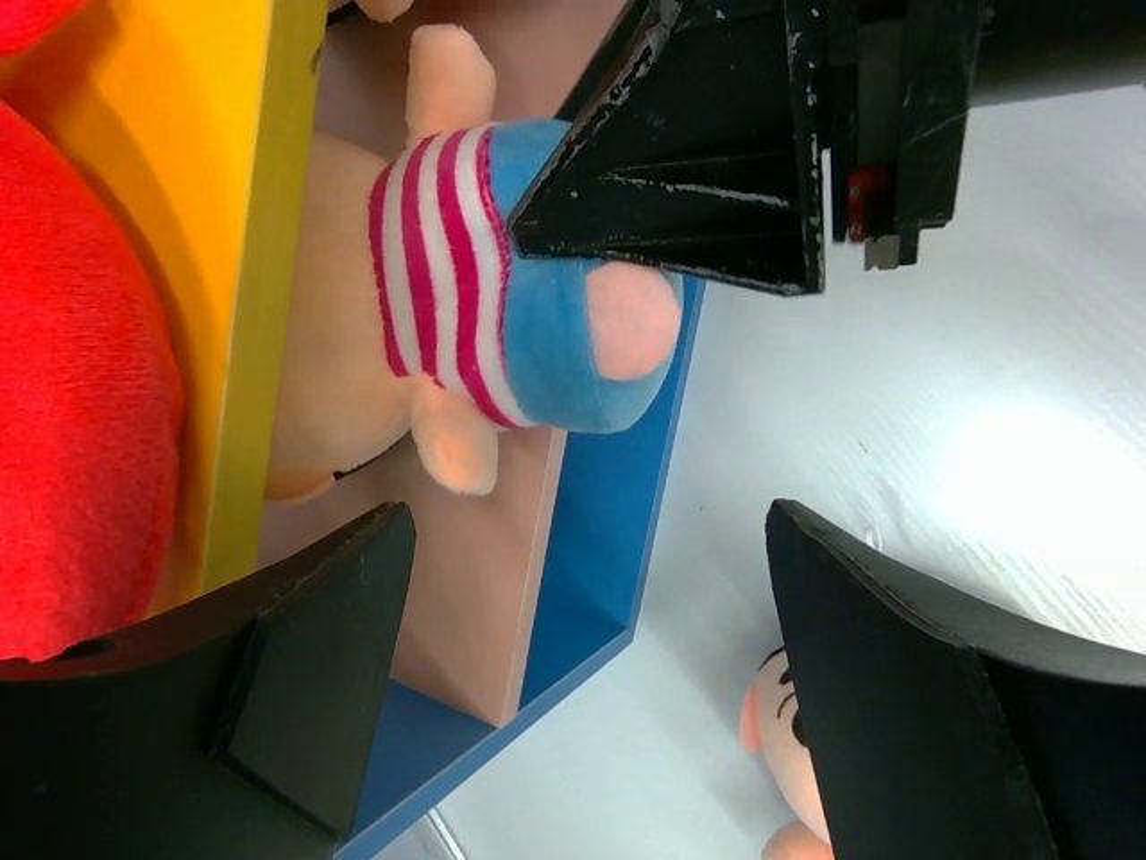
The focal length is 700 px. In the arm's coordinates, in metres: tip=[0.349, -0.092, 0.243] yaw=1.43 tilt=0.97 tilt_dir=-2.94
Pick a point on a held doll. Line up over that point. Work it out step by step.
Held doll: pixel (466, 271)
Going straight down, the gripper lands at: (794, 477)
Gap right in the image ≈ -0.043 m
Gap up in the image ≈ 0.062 m
Image right, in the arm's axes = (cos(yaw), sin(yaw)) = (cos(1.43), sin(1.43)) = (0.140, 0.990)
Image up, in the arm's axes = (-sin(yaw), cos(yaw)) = (-0.990, 0.140)
Move = gap right * image right + gap up * image up = -0.043 * (0.140, 0.990) + 0.062 * (-0.990, 0.140) = (-0.067, -0.034) m
New position = tip + move = (0.349, -0.092) + (-0.067, -0.034) = (0.282, -0.126) m
Distance to move = sqrt((-0.067)^2 + (-0.034)^2) = 0.075 m
Already lined up (within 0.02 m)? 0.075 >= 0.02, so no
